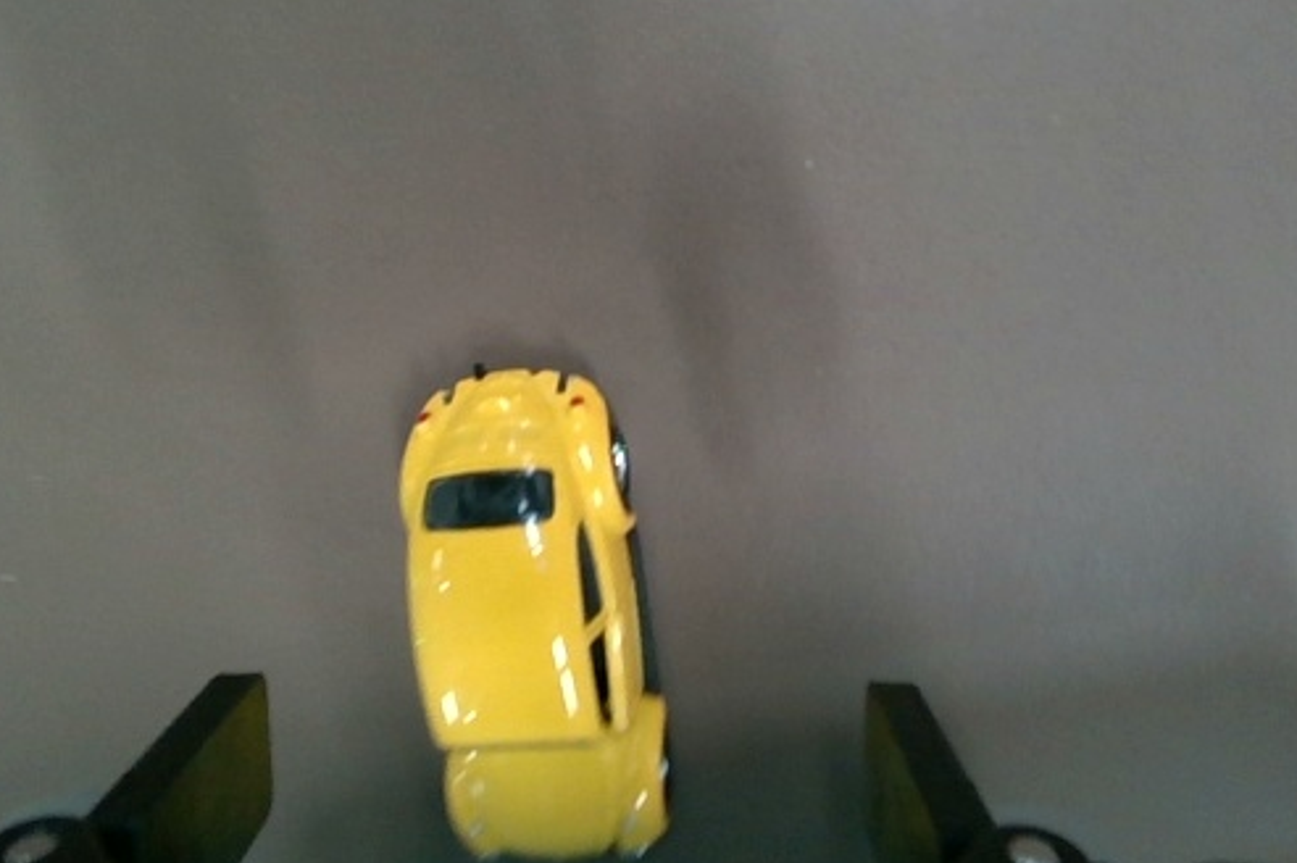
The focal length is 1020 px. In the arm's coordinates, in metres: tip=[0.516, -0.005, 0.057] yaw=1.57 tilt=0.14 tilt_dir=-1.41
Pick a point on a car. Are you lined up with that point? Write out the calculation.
Car: at (535, 669)
Going straight down, the gripper lands at: (608, 622)
Offset right in the picture: about -0.013 m
Offset up in the picture: about -0.007 m
Picture right, in the arm's axes = (cos(yaw), sin(yaw)) = (cos(1.57), sin(1.57)) = (0.001, 1.000)
Picture up, in the arm's axes = (-sin(yaw), cos(yaw)) = (-1.000, 0.001)
Move = offset right * picture right + offset up * picture up = -0.013 * (0.001, 1.000) + (-0.007) * (-1.000, 0.001) = (0.007, -0.013) m
New position = tip + move = (0.516, -0.005) + (0.007, -0.013) = (0.523, -0.018) m
Distance to move = sqrt(0.007^2 + (-0.013)^2) = 0.015 m
Lined up (within 0.02 m)? 0.015 < 0.02, so yes
